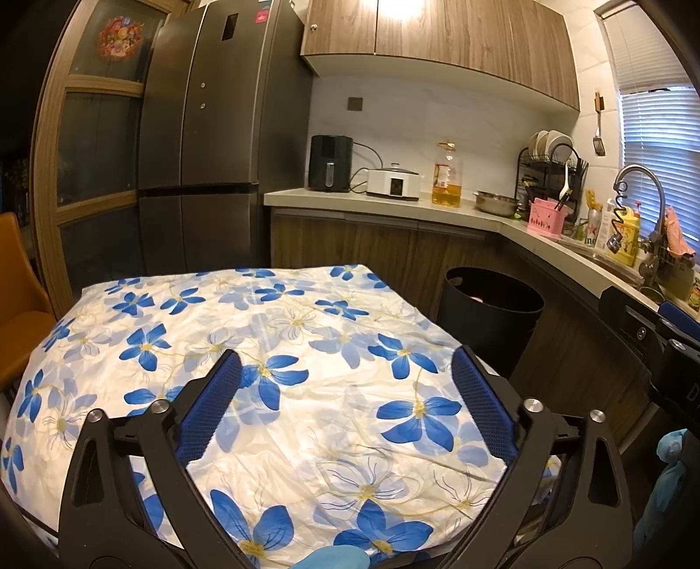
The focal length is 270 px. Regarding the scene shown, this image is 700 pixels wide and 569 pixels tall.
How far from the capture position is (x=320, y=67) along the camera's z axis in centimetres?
111.3

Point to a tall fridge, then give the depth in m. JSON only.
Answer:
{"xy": [206, 153], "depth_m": 0.867}

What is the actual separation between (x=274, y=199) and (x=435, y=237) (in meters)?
0.658

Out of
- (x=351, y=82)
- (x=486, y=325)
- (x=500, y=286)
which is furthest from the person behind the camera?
(x=351, y=82)

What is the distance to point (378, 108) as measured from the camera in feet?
4.311

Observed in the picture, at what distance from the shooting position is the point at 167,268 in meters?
1.092

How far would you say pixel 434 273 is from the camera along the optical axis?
105.8 cm

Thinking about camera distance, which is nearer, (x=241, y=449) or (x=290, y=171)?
(x=241, y=449)

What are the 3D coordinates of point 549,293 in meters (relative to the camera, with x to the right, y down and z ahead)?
(0.559, 0.042, 0.582)

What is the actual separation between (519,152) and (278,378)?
1740mm

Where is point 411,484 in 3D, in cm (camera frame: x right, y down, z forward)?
(6.5, 20.7, 20.4)

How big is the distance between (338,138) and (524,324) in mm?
1196

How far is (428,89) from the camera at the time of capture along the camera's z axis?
122.2 centimetres

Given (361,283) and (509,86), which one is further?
(509,86)

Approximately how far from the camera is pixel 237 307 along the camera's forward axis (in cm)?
45.5

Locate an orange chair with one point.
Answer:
[18,307]

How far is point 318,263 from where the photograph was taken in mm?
1114

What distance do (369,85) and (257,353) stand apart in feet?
5.120

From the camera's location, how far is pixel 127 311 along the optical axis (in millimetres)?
370
